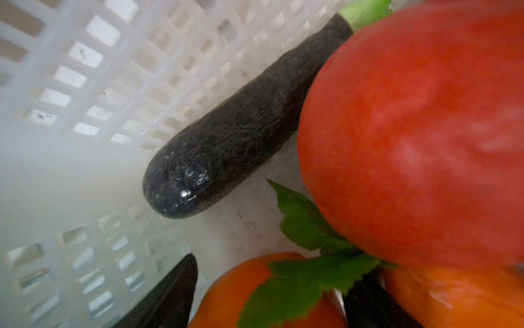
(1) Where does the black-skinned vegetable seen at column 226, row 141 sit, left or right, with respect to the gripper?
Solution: Left.
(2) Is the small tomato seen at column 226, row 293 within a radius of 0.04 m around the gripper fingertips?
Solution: Yes.
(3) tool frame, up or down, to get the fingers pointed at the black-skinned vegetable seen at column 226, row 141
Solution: Up.
